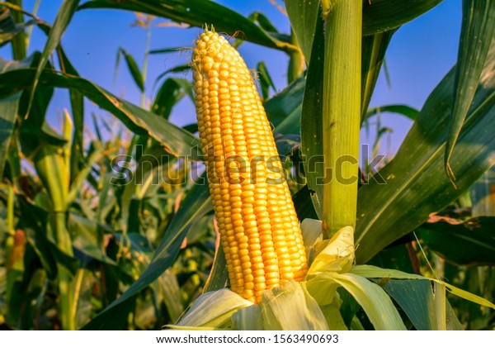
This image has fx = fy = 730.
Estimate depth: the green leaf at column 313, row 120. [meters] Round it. roughly 0.52 m
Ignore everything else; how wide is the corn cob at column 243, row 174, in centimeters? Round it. roughly 5 cm
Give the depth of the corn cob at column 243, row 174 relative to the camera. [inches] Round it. roughly 19 in
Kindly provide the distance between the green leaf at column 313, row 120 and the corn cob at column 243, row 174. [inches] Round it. roughly 3 in
